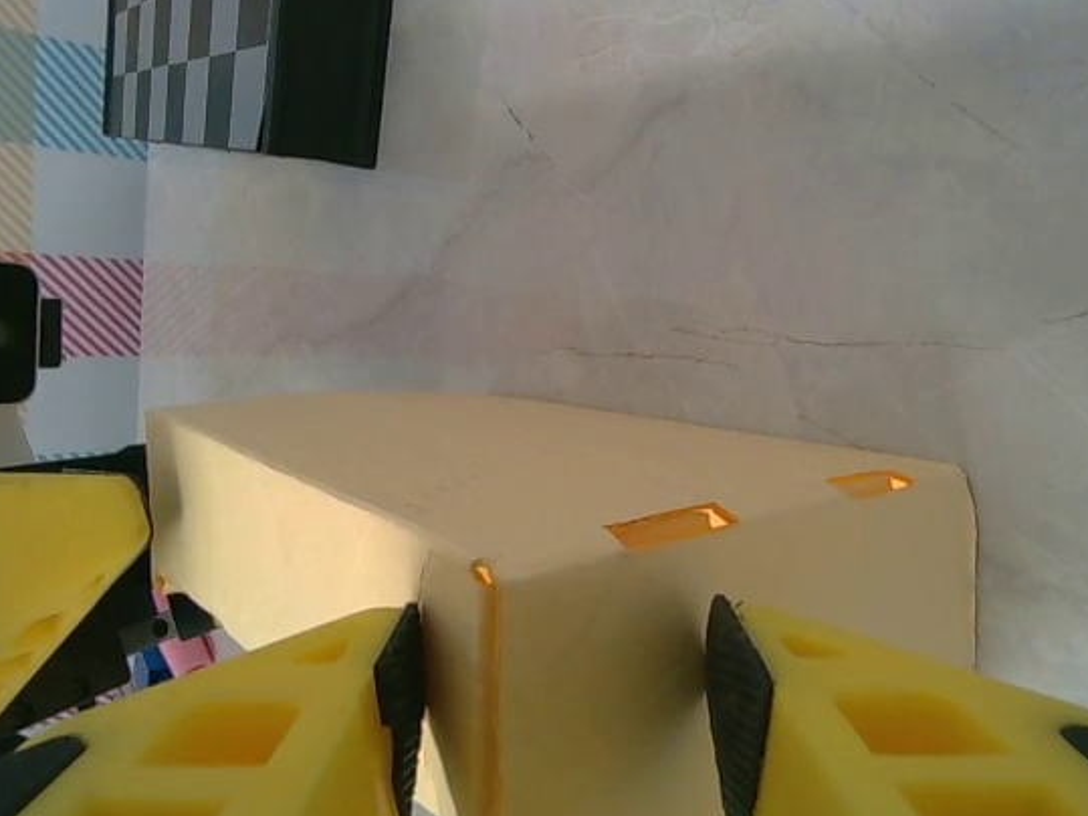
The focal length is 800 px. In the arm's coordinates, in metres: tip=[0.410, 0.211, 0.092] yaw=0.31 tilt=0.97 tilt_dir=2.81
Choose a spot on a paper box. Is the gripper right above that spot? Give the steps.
Paper box: at (566, 540)
Where the gripper would land: (566, 649)
Error right in the image ≈ 0.002 m
Error up in the image ≈ 0.013 m
Image right, in the arm's axes = (cos(yaw), sin(yaw)) = (cos(0.31), sin(0.31)) = (0.952, 0.305)
Image up, in the arm's axes = (-sin(yaw), cos(yaw)) = (-0.305, 0.952)
Move = error right × image right + error up × image up = 0.002 × (0.952, 0.305) + 0.013 × (-0.305, 0.952) = (-0.002, 0.013) m
Goal = tip + move = (0.410, 0.211) + (-0.002, 0.013) = (0.408, 0.224) m
Length of the move = √((-0.002)² + 0.013²) = 0.013 m
Lined up (within 0.02 m)? 0.013 < 0.02, so yes
